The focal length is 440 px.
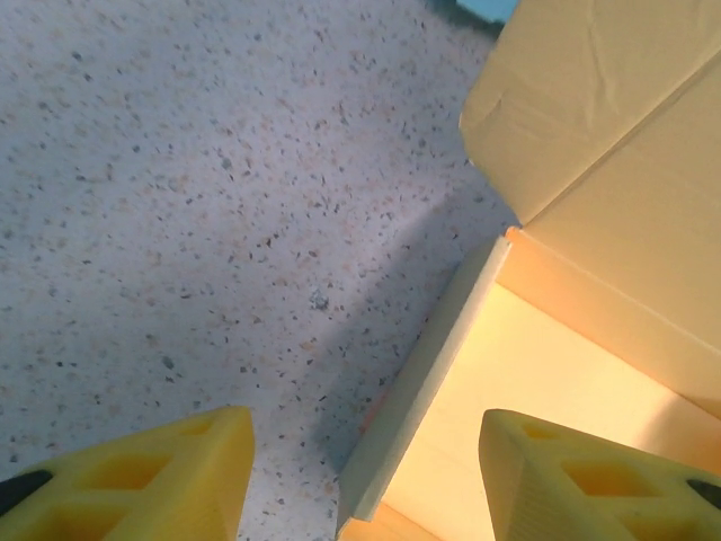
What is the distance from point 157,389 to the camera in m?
0.17

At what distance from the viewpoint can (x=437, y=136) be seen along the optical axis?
0.641 ft

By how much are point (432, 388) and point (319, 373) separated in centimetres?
6.1

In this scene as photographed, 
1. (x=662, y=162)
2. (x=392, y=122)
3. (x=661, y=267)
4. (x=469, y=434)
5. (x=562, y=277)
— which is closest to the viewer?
(x=662, y=162)

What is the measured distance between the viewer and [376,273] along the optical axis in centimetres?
18.3

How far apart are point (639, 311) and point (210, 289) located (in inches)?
6.17

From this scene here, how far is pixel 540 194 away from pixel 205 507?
111 millimetres

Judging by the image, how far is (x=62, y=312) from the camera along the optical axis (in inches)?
6.81

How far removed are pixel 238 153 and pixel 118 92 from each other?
0.197 feet

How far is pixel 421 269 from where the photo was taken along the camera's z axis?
7.25 inches

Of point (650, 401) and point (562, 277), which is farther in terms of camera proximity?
point (650, 401)

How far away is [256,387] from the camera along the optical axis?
0.17 metres

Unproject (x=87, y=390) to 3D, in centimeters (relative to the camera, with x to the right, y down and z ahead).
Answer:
(-10.6, 4.7, 16.8)

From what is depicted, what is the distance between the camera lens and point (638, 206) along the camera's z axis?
10.9 centimetres

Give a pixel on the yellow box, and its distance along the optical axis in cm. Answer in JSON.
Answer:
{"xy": [596, 383], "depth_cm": 17.8}

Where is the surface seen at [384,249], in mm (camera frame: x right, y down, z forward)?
(10, -8, 185)

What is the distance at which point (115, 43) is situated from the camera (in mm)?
195
